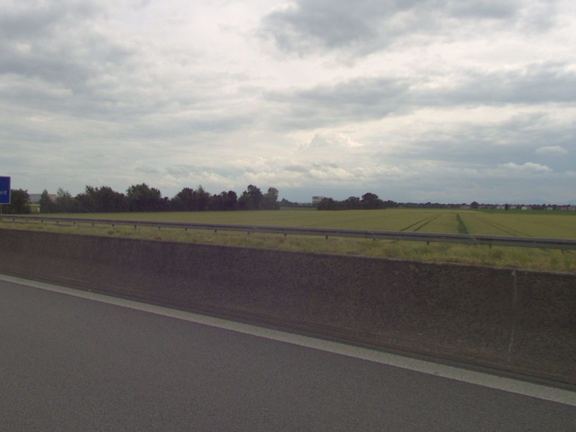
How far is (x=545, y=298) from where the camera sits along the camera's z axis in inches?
190

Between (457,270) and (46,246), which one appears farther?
(46,246)

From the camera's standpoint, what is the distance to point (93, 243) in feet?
27.6

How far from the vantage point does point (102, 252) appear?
826 cm

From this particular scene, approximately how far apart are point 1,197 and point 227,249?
45.8 m

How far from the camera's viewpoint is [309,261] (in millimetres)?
6067

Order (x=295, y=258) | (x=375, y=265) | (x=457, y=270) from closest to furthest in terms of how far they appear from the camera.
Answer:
1. (x=457, y=270)
2. (x=375, y=265)
3. (x=295, y=258)

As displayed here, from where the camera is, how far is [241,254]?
263 inches

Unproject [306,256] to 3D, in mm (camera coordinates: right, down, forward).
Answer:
(191, 447, 6132)

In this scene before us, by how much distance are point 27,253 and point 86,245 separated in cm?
188

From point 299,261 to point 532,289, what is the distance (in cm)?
234

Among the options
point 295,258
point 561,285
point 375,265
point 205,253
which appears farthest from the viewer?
point 205,253

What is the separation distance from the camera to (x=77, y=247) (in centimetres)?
856

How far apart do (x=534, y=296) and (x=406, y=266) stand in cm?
112

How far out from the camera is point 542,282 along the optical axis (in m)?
4.86

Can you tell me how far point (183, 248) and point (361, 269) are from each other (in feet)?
8.73

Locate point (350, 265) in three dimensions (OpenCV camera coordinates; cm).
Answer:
(65, 52, 583)

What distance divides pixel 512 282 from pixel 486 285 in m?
0.22

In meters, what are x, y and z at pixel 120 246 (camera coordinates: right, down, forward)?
(-2.63, 0.47, 7.97)

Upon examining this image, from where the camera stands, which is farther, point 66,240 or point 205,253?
point 66,240

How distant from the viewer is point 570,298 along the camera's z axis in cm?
473

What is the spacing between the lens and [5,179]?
44978 millimetres

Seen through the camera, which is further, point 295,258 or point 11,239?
point 11,239
